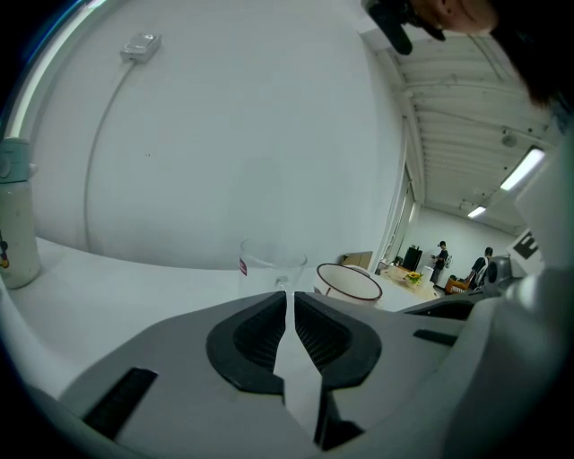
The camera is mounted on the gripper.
Input: Check whether the distance from the camera to point (314,192) exceeds 32 cm.
Output: yes
Input: Point (346,122) or point (396,131), which one's closer?
Output: point (346,122)
Input: Depth estimate for point (202,194), please. [centimetres] Round it.
Output: 30 cm
Input: I'd like the distance from the camera to point (195,177). [centimetres] Round it.
Output: 28 cm
Input: Tell me the distance between the camera and point (163,252). [centimetres] Round it.
Output: 27 cm
Input: Estimate how far point (396,131) lies from point (346,122) in the physical scene. [centimetres] Round it.
Output: 104 cm
Input: Straight-line distance, point (179,250) to point (314,192), in centimetres? Round it.
Output: 49 cm
Input: If you stretched a string from point (202,194) straight to point (195,177), how long would it be, in centimetres? Round it.
Output: 4 cm
